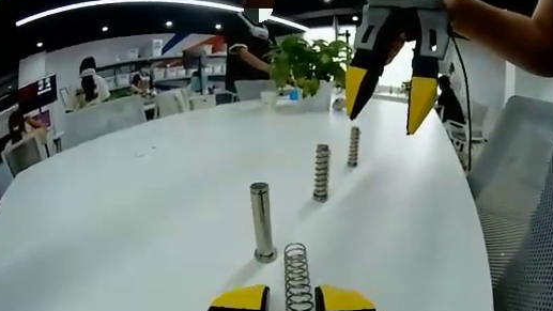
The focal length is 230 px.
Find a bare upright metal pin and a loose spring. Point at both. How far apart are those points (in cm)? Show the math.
Bare upright metal pin: at (260, 222), depth ~ 14.3 cm
Loose spring: at (296, 278), depth ~ 14.3 cm
Difference in the image plane ~ 4.5 cm
Depth difference = 14.3 - 14.3 = 0.0 cm
Distance = sqrt(difference in the image plane**2 + depth difference**2) = sqrt(4.5**2 + 0.0**2) = 4.5 cm
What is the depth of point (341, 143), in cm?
45.0
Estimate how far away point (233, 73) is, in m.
1.42
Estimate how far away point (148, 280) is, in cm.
12.8
